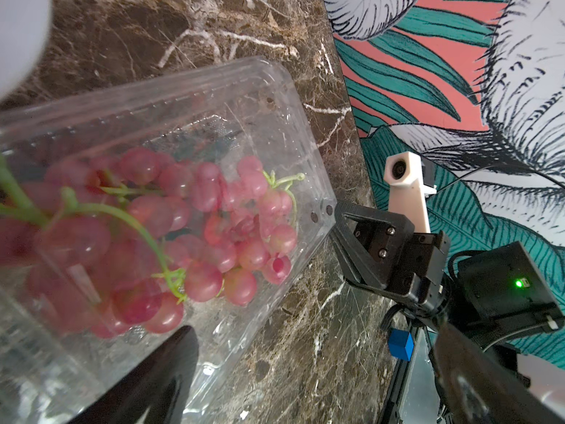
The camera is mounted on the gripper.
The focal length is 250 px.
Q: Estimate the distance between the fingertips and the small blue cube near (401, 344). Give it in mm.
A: 387 millimetres
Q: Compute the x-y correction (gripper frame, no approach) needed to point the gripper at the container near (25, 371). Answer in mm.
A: 135 millimetres left, then 31 millimetres down
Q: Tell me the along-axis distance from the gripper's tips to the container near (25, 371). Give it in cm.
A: 0.6 centimetres
